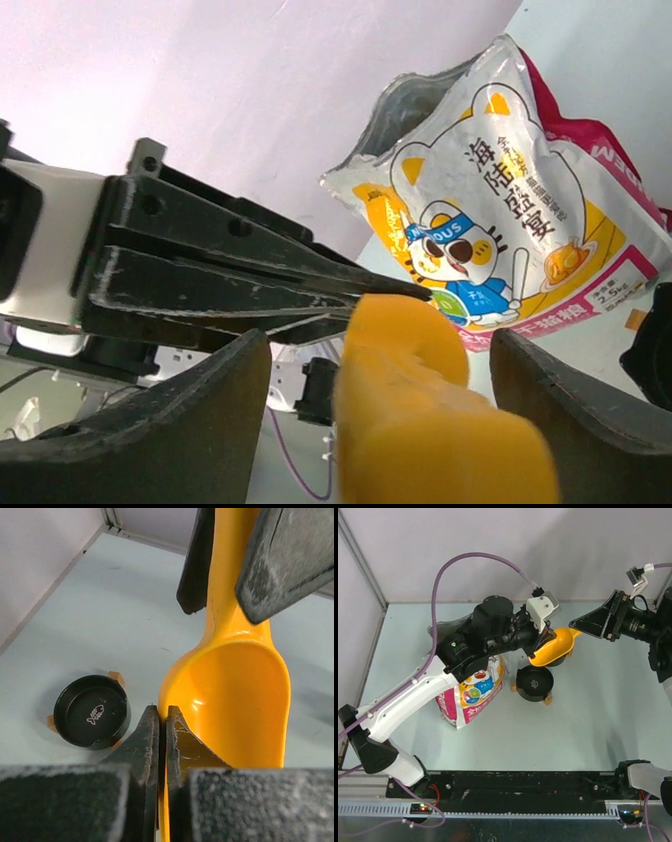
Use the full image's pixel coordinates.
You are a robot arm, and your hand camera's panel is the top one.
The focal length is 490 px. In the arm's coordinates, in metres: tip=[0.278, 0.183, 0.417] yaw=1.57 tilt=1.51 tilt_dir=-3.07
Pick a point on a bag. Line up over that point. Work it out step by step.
Bag: pixel (510, 217)
Spot straight below the gripper: (432, 356)
Gap right in the picture ≈ -0.073 m (measured in the arm's xy plane; from this camera angle, the point appears right of the landing spot)
Gap up in the picture ≈ 0.223 m
Picture right, in the arm's axes = (cos(yaw), sin(yaw)) = (cos(1.57), sin(1.57)) = (0.001, 1.000)
Picture up, in the arm's axes = (-sin(yaw), cos(yaw)) = (-1.000, 0.001)
Move = gap right · picture right + gap up · picture up = -0.073 · (0.001, 1.000) + 0.223 · (-1.000, 0.001) = (-0.223, -0.073) m
New position = tip + move = (0.278, 0.183) + (-0.223, -0.073) = (0.055, 0.110) m
Length of the move = √((-0.223)² + (-0.073)²) = 0.235 m
Lined up already (within 0.02 m)? 0.235 ≥ 0.02, so no
